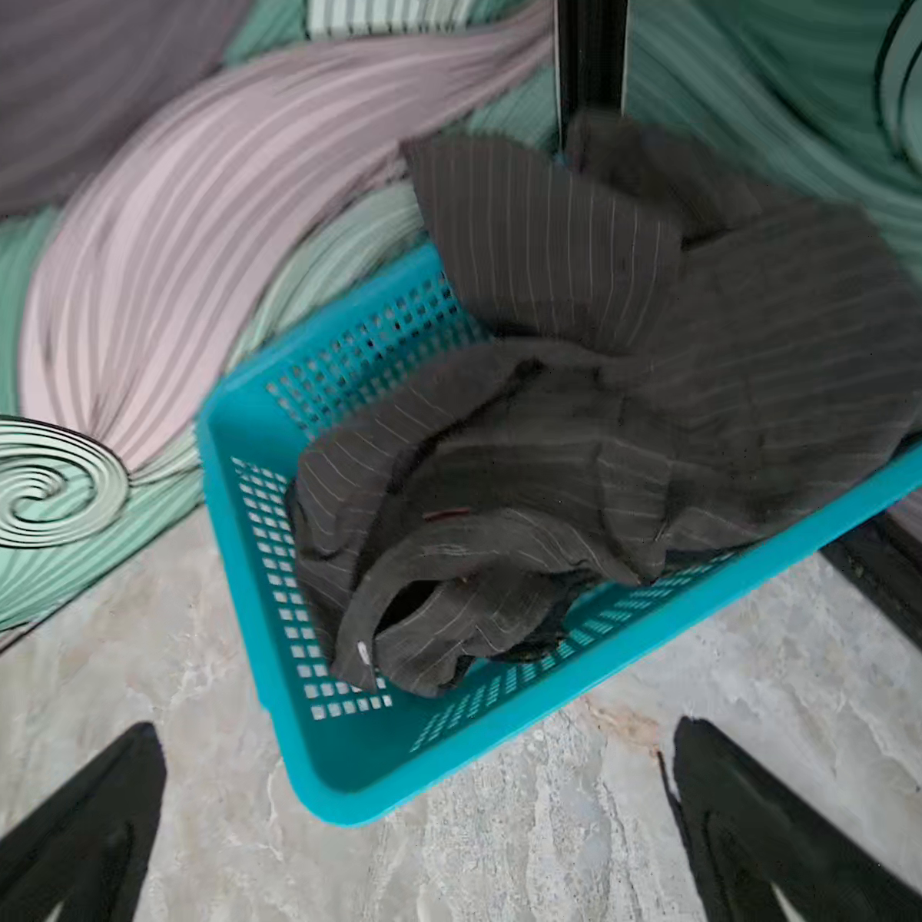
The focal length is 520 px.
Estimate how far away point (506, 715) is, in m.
0.225
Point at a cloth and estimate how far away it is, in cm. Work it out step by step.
Location: (720, 359)
Edges: (297, 478), (858, 210)
Size in pixels = √((858 - 297)² + (478 - 210)²) = 622 px
Actual size ≈ 31.1 cm
Distance from the camera = focal length × actual size / size in pixels = 520 × 31.1 / 622 = 26.0 cm
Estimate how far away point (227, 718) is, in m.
0.370
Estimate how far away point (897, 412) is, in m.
0.217
